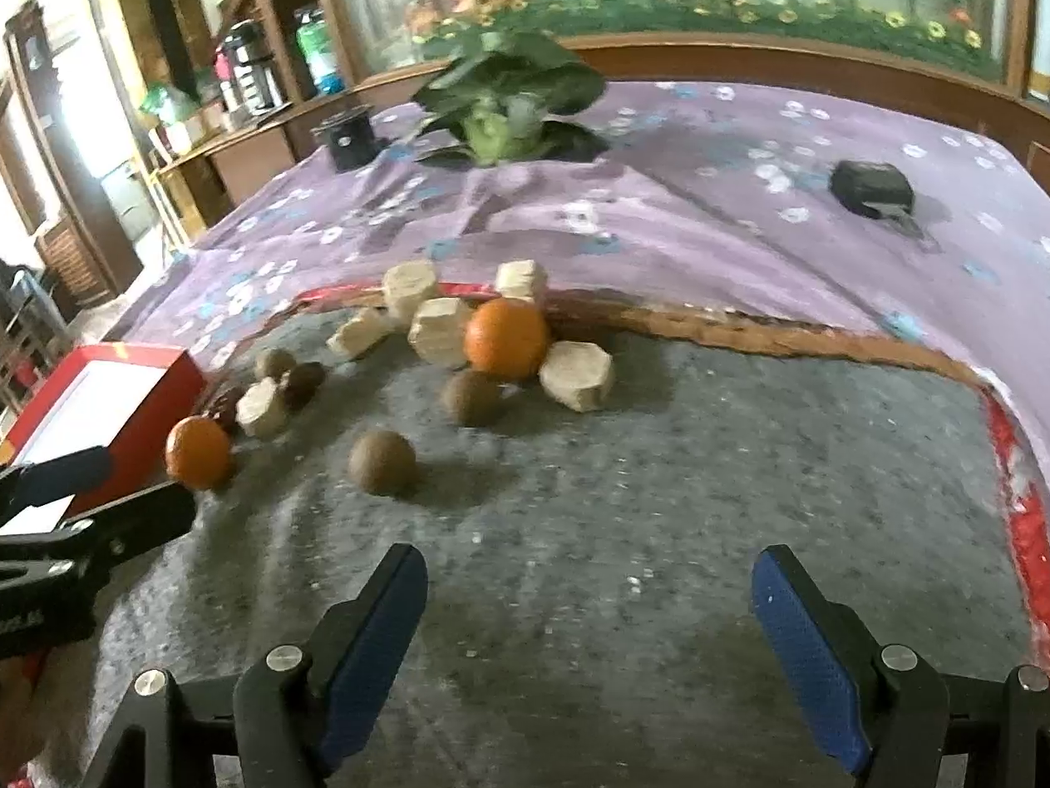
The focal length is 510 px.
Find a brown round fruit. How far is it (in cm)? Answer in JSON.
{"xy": [383, 468], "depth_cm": 16.7}
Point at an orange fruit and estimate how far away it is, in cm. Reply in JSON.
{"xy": [508, 336], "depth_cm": 19.1}
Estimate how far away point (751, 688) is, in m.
0.122
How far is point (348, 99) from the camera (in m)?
1.182
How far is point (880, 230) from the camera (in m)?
0.264
